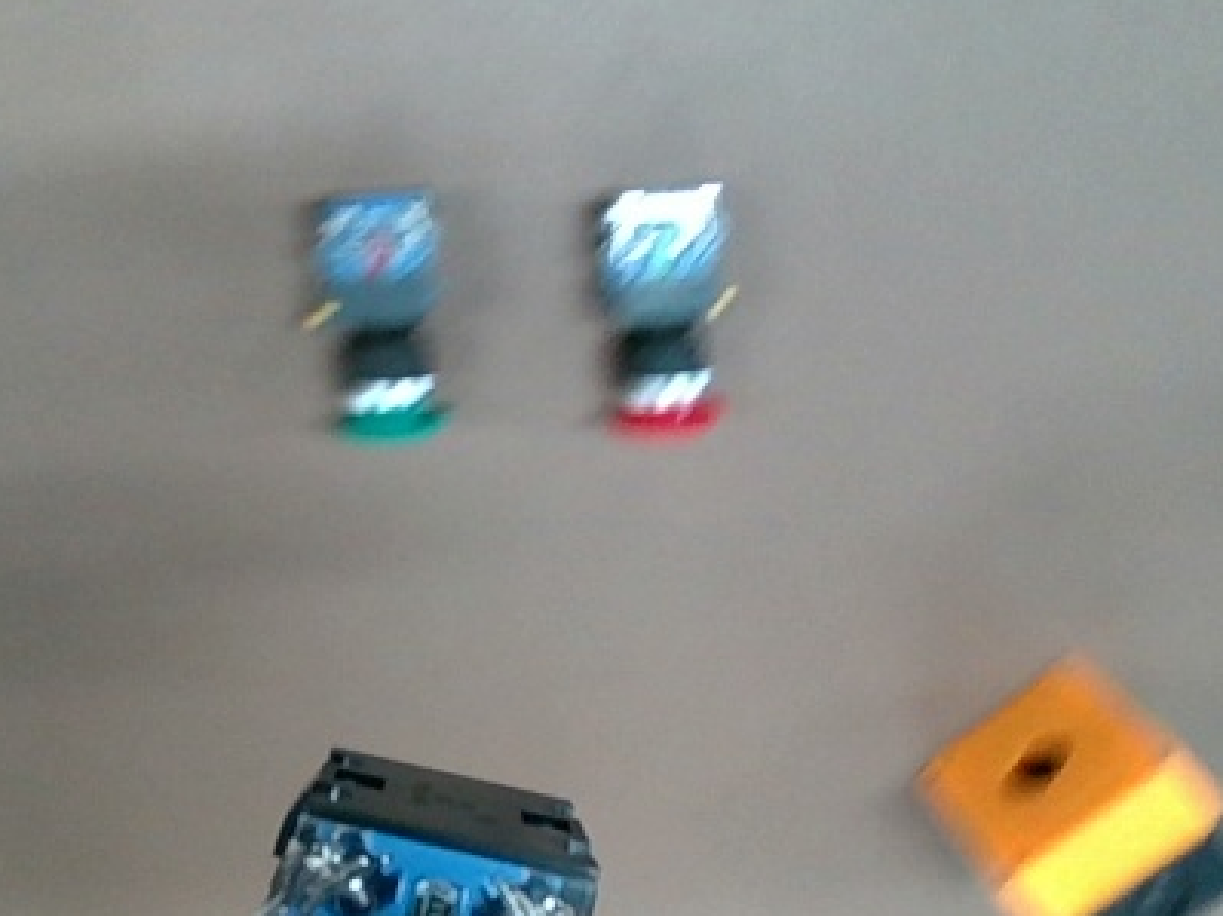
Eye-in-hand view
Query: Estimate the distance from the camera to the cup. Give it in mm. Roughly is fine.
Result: I don't see any cup in this image.
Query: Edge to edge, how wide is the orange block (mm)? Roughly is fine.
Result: 80 millimetres
